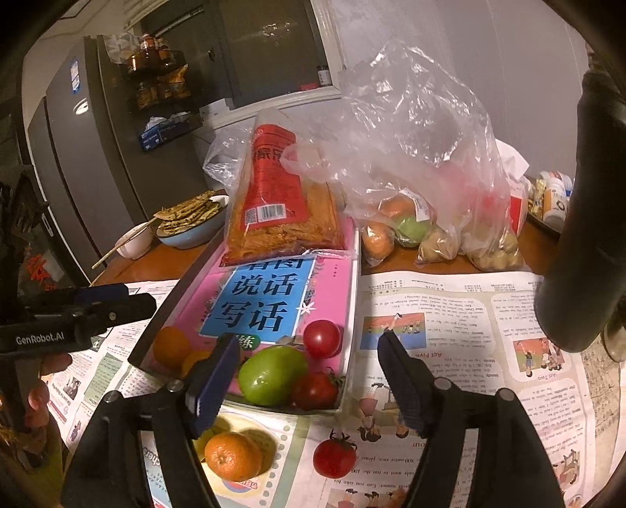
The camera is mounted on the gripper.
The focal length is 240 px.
Depth estimate for the green fruit at column 266, row 378, please.

15.0 cm

Pick the farther one: the red tomato at column 322, row 335 or the orange fruit at column 231, row 454.

The red tomato

How far from the green fruit at column 266, row 378 is the orange fruit at column 231, row 454?

6.2 cm

